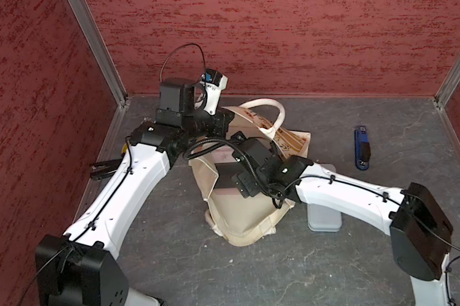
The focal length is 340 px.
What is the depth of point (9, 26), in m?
0.729
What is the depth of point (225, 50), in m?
1.106
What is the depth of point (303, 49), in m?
1.093
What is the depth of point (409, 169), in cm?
103.9
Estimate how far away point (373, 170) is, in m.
1.042
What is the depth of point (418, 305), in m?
0.631
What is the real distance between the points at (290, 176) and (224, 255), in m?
0.376
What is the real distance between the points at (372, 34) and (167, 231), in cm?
84.5
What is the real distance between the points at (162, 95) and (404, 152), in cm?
80.1
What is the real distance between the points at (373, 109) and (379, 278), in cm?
57.9
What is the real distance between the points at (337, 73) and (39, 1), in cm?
88.9
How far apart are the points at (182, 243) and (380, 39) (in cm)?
85.4
